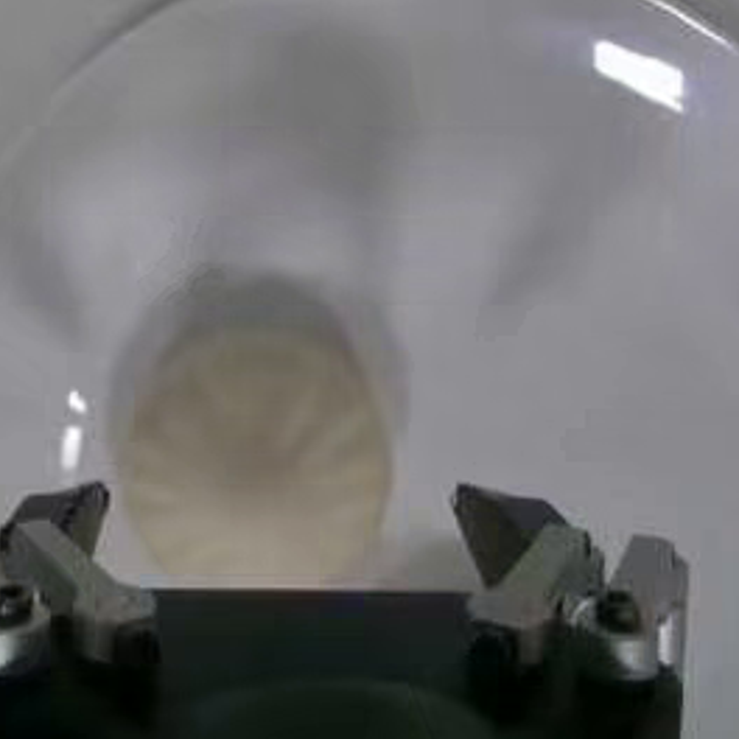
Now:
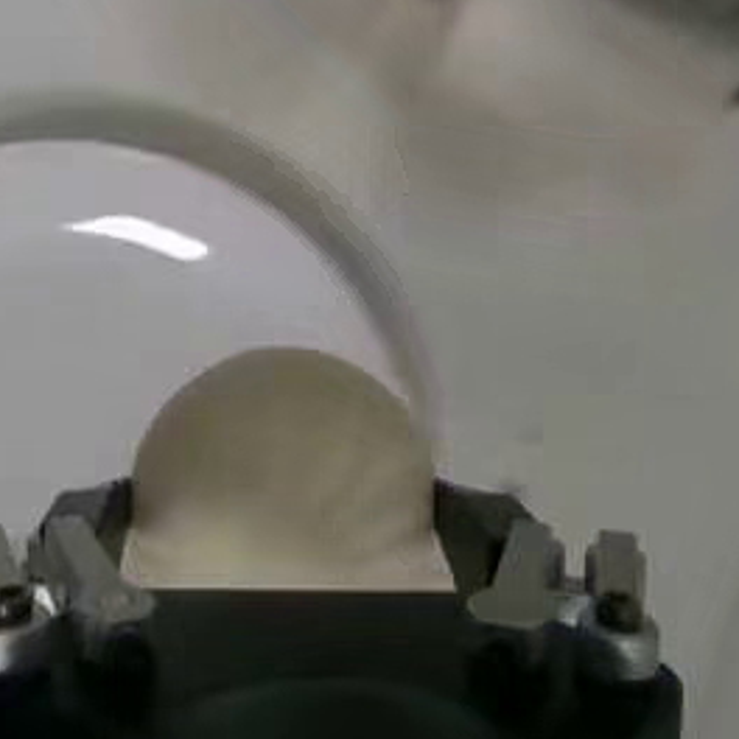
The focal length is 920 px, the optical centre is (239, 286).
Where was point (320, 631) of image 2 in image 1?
on the gripper
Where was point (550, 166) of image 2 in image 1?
out of view
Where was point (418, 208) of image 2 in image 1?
out of view
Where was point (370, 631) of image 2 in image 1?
on the gripper
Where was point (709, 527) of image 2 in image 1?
out of view
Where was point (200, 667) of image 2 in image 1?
on the gripper
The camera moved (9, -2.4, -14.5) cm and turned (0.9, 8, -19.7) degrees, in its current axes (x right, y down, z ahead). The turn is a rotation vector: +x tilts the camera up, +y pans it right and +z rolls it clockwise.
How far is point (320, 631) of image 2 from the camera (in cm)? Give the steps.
Same point in image 1: it moves with the camera, so can't triangulate
Depth ≈ 15.0 cm
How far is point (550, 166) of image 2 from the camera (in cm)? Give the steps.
Same point in image 1: out of view, so can't triangulate
Depth ≈ 47.8 cm
